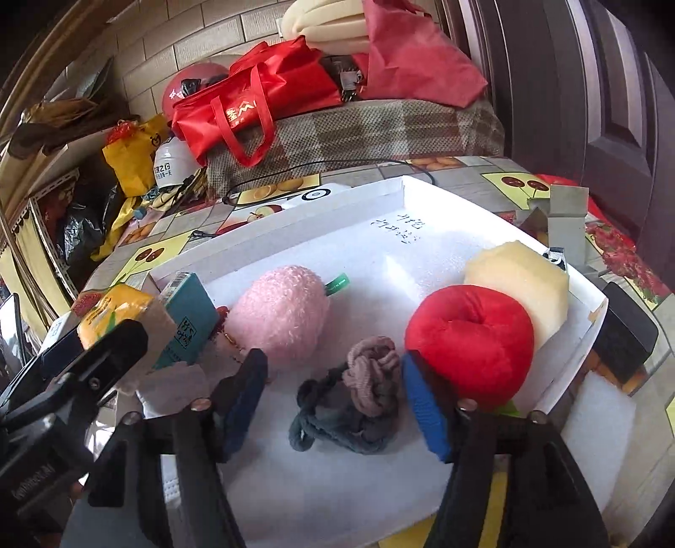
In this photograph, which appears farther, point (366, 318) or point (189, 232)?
point (189, 232)

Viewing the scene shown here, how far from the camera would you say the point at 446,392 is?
82 millimetres

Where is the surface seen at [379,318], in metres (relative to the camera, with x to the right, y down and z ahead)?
(0.030, 0.022, 0.175)

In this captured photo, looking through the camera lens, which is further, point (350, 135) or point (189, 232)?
point (350, 135)

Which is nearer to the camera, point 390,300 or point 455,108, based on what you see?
point 390,300

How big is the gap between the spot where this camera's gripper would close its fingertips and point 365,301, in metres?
0.069

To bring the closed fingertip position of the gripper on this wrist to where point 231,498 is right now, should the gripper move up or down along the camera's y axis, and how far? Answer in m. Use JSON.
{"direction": "down", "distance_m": 0.078}

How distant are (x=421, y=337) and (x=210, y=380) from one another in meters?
0.136

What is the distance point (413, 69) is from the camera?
1.231 feet

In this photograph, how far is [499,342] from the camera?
0.090m

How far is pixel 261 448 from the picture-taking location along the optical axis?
0.390 feet

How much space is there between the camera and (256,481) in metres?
0.105

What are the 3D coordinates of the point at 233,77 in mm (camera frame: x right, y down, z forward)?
(-226, -467, 410)

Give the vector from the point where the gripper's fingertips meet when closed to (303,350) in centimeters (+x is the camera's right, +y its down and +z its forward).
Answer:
(-1.9, 0.1, 1.7)

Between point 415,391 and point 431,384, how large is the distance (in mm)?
11

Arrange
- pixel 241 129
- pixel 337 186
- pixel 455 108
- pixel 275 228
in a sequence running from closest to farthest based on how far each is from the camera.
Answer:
pixel 275 228, pixel 337 186, pixel 455 108, pixel 241 129

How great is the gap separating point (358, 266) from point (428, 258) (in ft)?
0.200

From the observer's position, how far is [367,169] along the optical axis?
426 millimetres

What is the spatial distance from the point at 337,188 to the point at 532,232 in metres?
0.258

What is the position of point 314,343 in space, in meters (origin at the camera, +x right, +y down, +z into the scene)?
(-0.012, 0.034, 0.153)

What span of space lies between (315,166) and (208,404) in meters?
0.564

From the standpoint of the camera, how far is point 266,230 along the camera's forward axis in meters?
0.245

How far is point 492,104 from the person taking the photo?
1.489 feet

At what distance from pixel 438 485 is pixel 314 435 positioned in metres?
0.068

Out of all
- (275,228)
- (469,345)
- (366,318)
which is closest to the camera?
(469,345)

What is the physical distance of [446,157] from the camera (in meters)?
0.415

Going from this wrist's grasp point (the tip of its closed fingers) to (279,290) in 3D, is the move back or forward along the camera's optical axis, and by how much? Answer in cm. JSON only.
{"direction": "forward", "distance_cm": 2.4}
